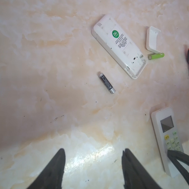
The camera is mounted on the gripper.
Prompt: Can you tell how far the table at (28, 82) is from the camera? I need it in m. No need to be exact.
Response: Around 0.16 m.

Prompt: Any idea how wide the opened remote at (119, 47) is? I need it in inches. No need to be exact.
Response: Around 2 in.

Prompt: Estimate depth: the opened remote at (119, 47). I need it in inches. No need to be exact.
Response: Around 8 in.

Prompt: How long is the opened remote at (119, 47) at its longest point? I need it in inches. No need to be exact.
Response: Around 5 in.

